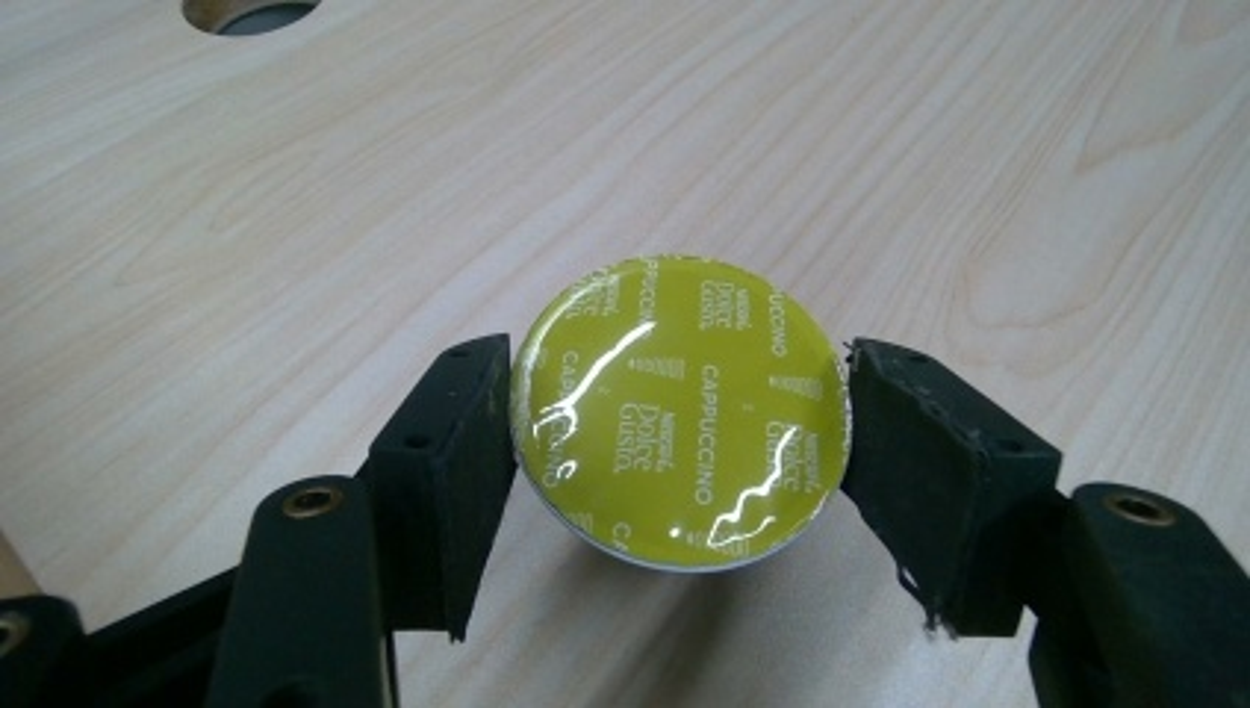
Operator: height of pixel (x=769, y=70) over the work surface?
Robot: Around 0 millimeters
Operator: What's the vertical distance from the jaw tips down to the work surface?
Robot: Around 31 millimeters
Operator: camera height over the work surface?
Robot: Around 133 millimeters
